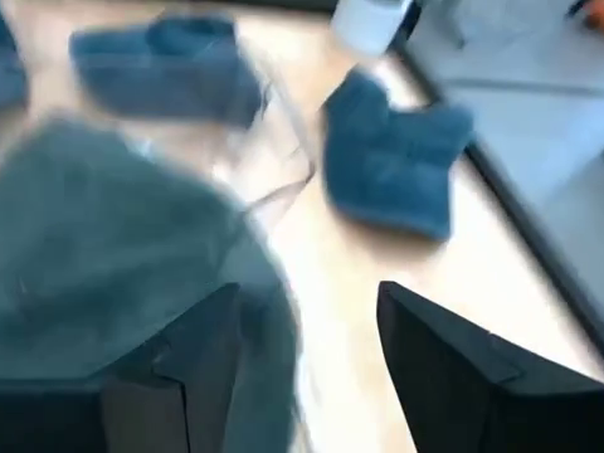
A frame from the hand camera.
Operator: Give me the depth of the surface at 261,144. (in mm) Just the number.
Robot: 442
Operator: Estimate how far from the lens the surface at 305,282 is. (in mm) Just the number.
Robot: 358
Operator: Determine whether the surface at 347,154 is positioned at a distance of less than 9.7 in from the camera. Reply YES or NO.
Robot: NO.
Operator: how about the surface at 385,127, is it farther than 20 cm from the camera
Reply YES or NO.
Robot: YES.
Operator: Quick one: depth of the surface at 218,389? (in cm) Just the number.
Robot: 7.7
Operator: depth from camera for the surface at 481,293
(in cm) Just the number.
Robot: 41.2
